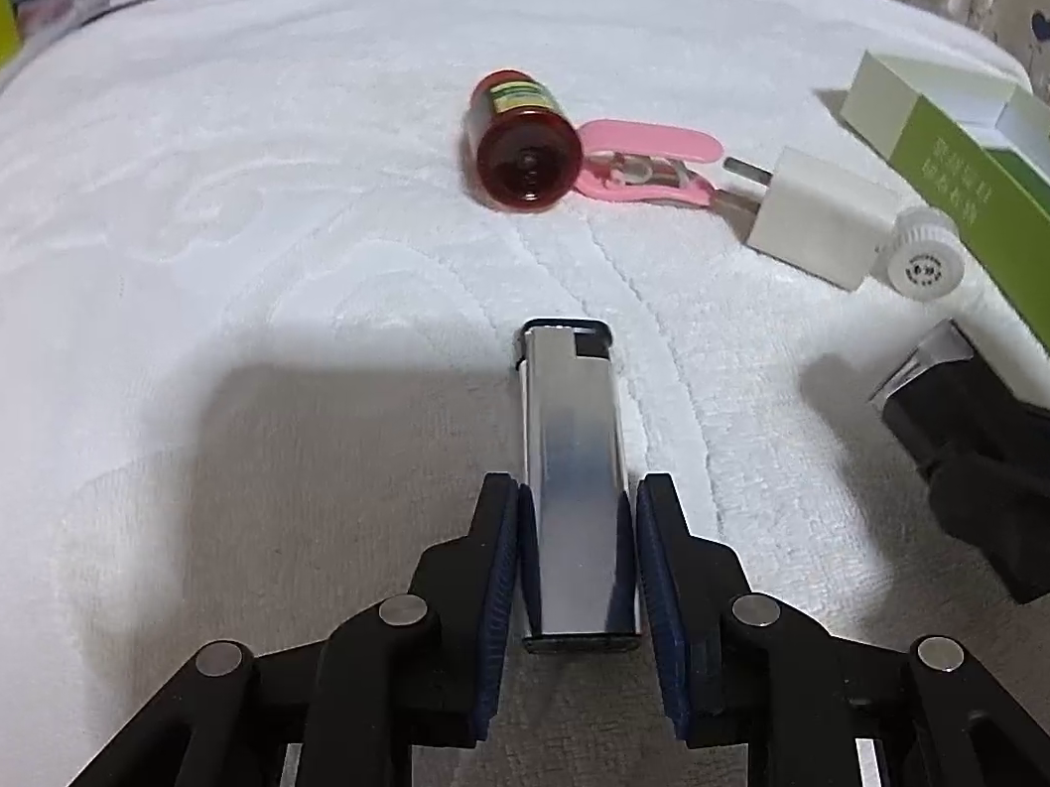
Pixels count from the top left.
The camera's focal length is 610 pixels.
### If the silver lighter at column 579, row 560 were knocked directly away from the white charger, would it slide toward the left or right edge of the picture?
Left.

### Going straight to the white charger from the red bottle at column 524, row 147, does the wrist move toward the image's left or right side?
Right.

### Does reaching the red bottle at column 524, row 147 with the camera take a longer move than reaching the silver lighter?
Yes.

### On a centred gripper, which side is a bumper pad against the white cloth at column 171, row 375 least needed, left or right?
Right.

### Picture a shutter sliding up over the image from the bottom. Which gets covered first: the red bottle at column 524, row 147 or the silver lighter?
The silver lighter.

